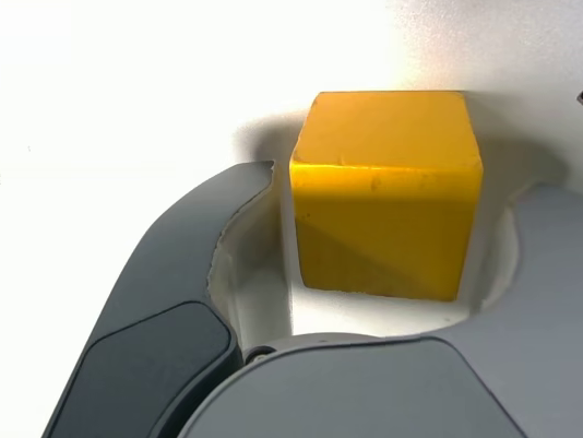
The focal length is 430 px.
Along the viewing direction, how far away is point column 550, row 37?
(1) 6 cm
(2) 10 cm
(2) 10 cm
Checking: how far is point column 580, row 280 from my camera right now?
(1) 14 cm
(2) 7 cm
(2) 7 cm
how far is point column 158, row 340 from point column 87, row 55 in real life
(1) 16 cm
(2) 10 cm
(2) 10 cm
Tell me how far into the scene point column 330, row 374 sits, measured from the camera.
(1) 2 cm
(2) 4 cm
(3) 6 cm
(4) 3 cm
(3) 6 cm
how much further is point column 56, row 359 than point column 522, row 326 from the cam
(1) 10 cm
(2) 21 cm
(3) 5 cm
(2) 21 cm
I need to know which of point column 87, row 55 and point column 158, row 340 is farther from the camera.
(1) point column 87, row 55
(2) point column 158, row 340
(1) point column 87, row 55
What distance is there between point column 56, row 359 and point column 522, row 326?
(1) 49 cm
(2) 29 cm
(2) 29 cm
